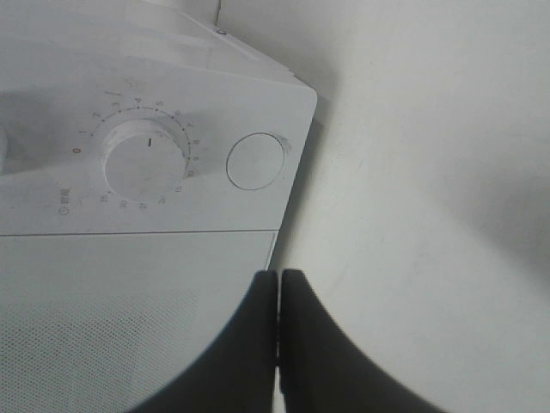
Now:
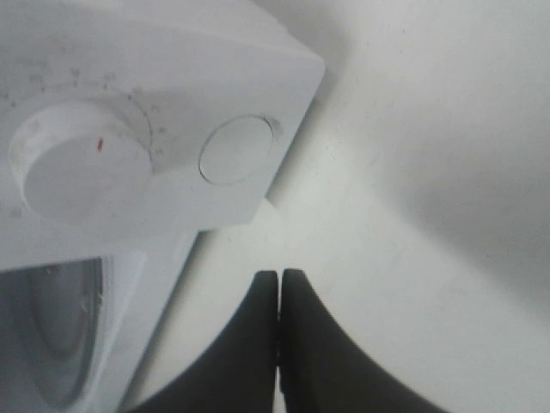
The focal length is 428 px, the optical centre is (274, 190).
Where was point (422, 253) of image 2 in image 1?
[397, 226]
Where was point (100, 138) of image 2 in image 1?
[150, 138]
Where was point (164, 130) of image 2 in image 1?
[198, 142]
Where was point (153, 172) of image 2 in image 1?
[193, 174]
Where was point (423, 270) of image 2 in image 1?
[399, 239]
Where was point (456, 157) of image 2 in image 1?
[411, 145]
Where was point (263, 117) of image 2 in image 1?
[272, 134]
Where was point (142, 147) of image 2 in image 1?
[177, 145]
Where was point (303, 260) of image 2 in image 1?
[321, 255]
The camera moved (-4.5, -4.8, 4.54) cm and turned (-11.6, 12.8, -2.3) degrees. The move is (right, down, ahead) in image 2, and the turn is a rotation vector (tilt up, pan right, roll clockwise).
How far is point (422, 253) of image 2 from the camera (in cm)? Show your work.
Same point in image 1: (397, 226)
Lens distortion: small
Corrected for the turn = (397, 226) rotated by (11.6, -12.8, 2.3) degrees = (298, 142)
Parallax in x = 298 - 422 = -124 px
Pixels from centre = 298 - 274 = 24 px
Depth = (focal length * move right - pixels from centre * move ahead) / parallax = (428 * (-4.5) - 24 * 4.54) / (-124) = (-1926 - 108.96) / (-124) = -2034.96 / (-124) = 16.4 cm
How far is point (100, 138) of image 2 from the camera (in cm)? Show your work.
Same point in image 1: (150, 138)
Lens distortion: small
Corrected for the turn = (150, 138) rotated by (11.6, -12.8, 2.3) degrees = (32, 28)
Parallax in y = 28 - 138 = -110 px
Pixels from centre = 28 - 190 = -162 px
Depth = (focal length * move down - pixels from centre * move ahead) / parallax = (428 * (-4.8) - (-162) * 4.54) / (-110) = (-2054.4 - (-735.48)) / (-110) = -1318.92 / (-110) = 12.0 cm
